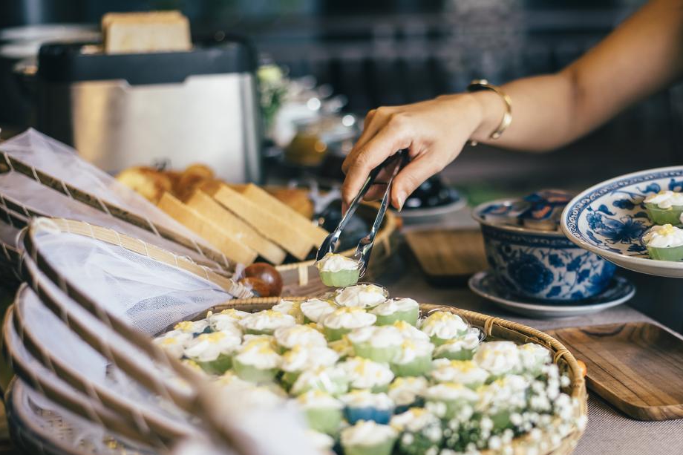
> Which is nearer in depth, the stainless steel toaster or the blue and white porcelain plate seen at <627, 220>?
Closer: the blue and white porcelain plate
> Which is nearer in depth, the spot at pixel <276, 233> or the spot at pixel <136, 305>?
Closer: the spot at pixel <136, 305>
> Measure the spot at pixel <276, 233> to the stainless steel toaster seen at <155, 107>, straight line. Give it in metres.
Close to 0.33 metres.
